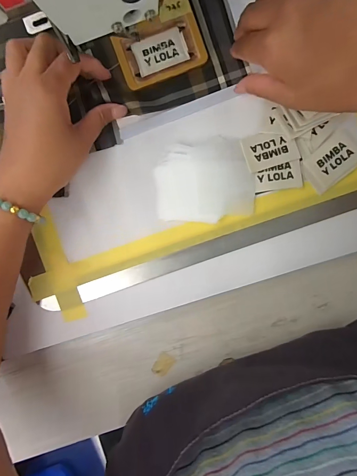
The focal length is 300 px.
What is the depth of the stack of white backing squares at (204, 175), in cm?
29.3
